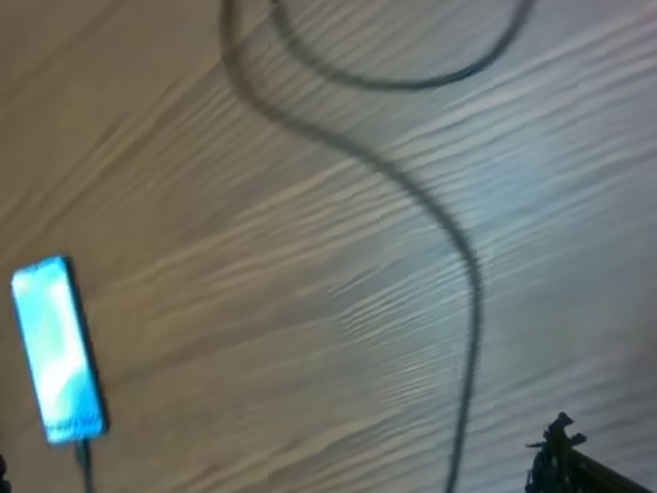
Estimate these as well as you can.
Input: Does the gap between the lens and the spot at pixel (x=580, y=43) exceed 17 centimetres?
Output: yes
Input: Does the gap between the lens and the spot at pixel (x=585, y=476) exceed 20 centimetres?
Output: no
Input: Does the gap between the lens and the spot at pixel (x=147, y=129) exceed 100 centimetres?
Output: no
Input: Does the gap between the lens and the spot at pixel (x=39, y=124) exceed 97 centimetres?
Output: no
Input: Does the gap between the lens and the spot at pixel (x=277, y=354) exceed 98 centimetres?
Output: no
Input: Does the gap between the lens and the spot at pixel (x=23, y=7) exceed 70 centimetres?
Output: no
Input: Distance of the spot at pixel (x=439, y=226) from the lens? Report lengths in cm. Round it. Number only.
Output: 36
